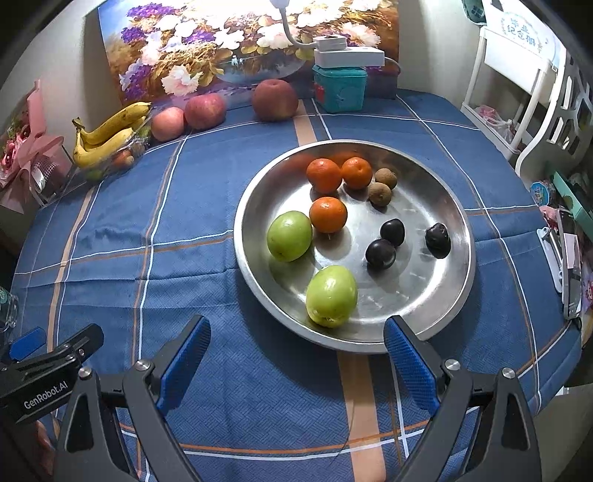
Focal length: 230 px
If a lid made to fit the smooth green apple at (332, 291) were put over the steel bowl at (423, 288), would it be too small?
yes

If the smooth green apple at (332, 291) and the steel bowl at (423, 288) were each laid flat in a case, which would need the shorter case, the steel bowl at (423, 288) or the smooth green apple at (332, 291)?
the smooth green apple

